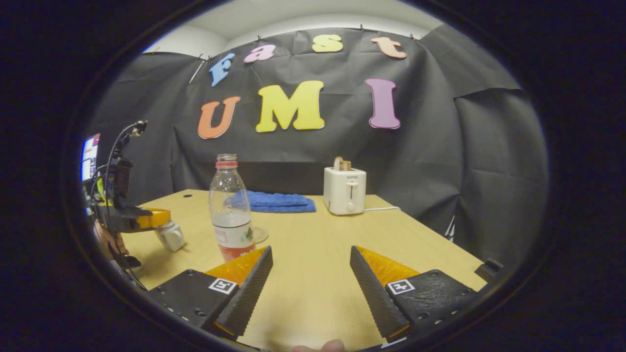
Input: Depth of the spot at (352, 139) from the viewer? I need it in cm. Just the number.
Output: 69.3
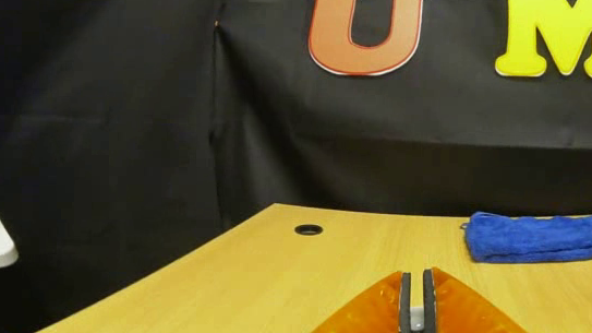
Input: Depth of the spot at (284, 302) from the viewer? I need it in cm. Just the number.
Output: 39.0
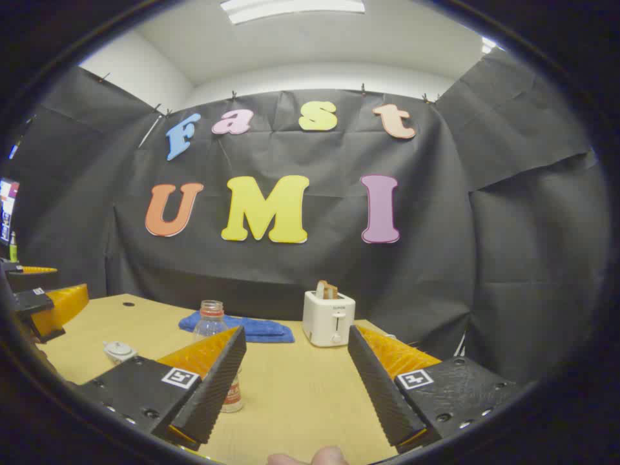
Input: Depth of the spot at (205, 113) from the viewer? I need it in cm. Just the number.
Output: 103.1
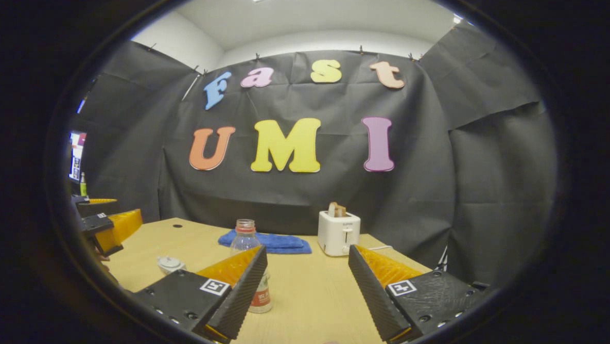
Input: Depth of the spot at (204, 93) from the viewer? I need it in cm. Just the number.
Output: 102.8
